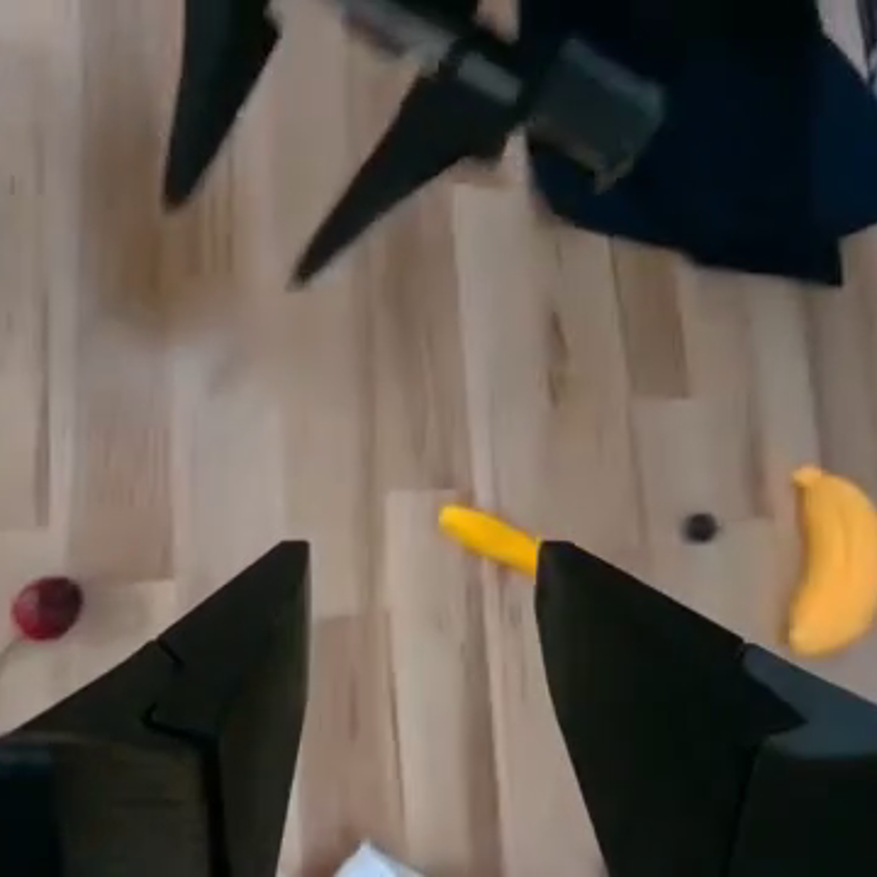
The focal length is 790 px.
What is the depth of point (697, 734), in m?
0.07
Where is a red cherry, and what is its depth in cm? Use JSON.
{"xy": [49, 600], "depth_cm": 26.3}
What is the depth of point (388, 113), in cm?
36.5
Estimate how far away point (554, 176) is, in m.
0.39
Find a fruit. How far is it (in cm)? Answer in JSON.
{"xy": [839, 598], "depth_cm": 39.1}
